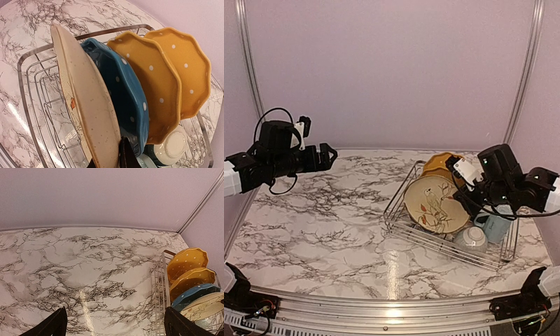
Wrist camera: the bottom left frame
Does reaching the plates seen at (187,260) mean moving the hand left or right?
right
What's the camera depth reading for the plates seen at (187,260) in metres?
0.395
